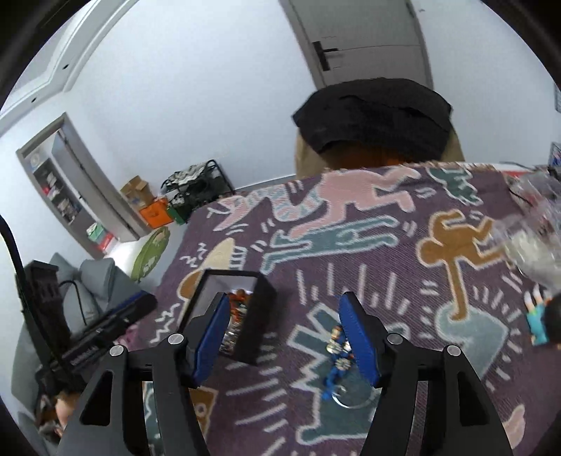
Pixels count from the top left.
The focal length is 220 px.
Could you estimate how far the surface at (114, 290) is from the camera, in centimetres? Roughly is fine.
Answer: 115 centimetres
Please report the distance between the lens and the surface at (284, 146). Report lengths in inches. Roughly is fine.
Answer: 65 inches
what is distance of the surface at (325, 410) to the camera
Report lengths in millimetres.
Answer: 182 millimetres
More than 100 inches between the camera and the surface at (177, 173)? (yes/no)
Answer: no
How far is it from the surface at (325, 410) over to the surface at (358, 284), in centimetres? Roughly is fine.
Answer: 17 centimetres
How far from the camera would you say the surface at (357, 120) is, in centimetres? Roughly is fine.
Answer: 50 centimetres
